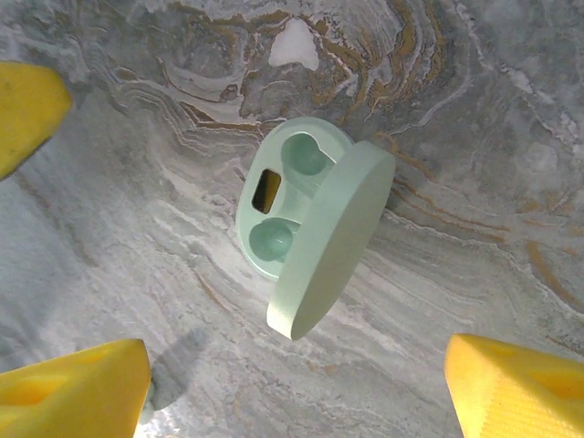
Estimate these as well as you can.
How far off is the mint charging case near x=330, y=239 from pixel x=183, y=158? ~109 mm
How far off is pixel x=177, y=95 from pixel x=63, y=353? ~190 mm
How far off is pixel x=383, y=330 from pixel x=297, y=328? ~51 mm
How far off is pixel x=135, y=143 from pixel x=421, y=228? ~142 mm
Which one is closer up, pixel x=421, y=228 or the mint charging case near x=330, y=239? the mint charging case near x=330, y=239
